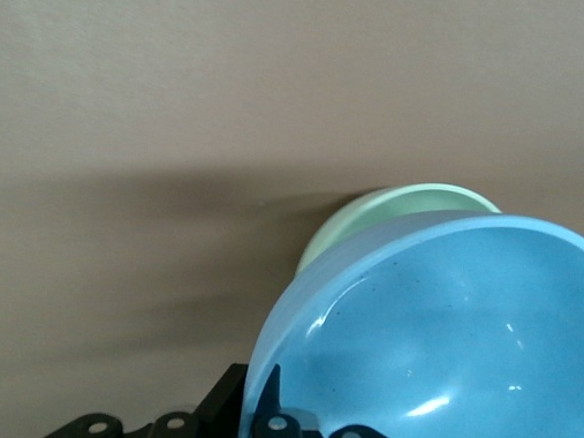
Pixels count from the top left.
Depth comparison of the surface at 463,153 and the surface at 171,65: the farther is the surface at 463,153.
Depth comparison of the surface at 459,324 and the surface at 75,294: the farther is the surface at 75,294.
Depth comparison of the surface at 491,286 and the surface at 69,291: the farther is the surface at 69,291.
